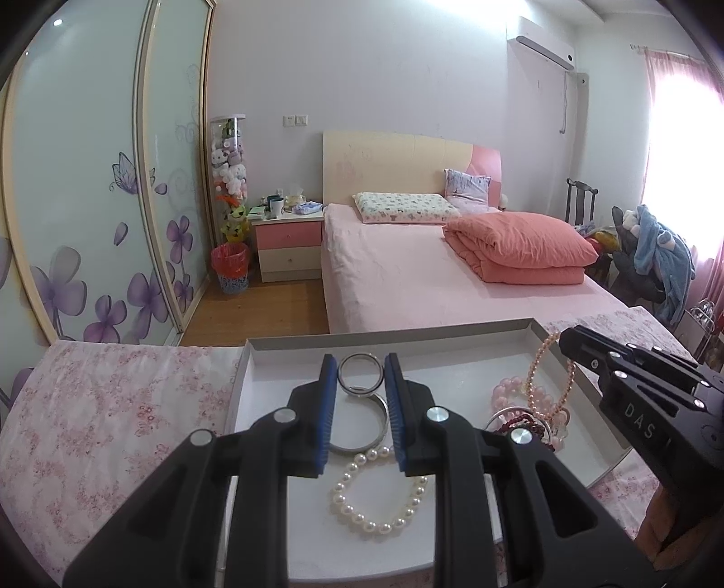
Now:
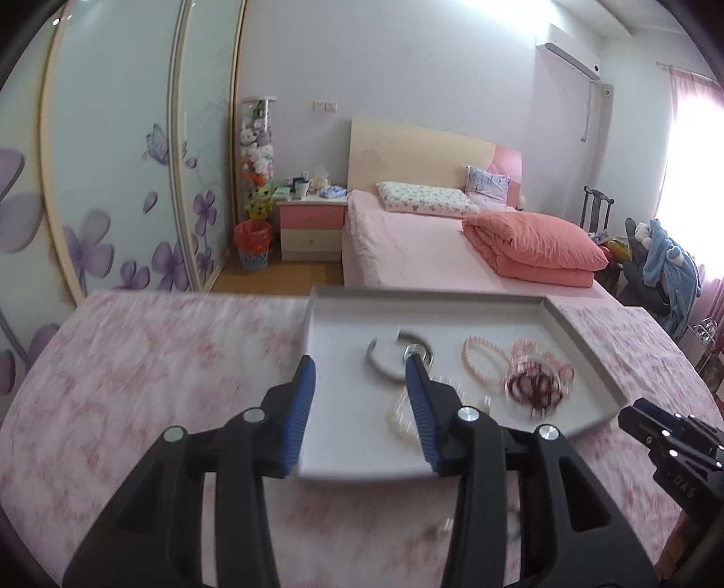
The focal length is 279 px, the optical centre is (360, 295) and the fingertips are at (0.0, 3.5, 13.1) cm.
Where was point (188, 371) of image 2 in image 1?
[129, 436]
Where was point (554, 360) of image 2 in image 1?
[545, 400]
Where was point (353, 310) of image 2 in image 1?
[298, 359]
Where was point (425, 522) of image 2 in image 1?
out of view
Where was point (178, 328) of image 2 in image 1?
[122, 385]
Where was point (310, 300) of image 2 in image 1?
[246, 353]
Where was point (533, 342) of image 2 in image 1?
[520, 380]
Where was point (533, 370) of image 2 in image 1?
[520, 420]
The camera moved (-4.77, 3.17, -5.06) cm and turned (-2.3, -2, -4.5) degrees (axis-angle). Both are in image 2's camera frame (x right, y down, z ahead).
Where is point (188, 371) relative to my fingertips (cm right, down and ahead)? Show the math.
In image 1: (129, 436)
Lens distortion: too large to triangulate
Depth by eye ~ 22.3 cm
Right of the camera ~ -16.6 cm
Down from the camera ~ 7.3 cm
From the fingertips = (right, down, depth) - fingertips = (-16.6, 7.3, 22.3) - (0.0, 3.5, 13.1) = (-16.6, 3.8, 9.2) cm
Between the fingers? no
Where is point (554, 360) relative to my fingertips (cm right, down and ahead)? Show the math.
In image 1: (545, 400)
Lens distortion: too large to triangulate
Depth by eye ~ 26.2 cm
Right of the camera ~ 22.6 cm
Down from the camera ~ 7.6 cm
From the fingertips = (right, down, depth) - fingertips = (22.6, 7.6, 26.2) - (0.0, 3.5, 13.1) = (22.6, 4.1, 13.1) cm
Between the fingers? no
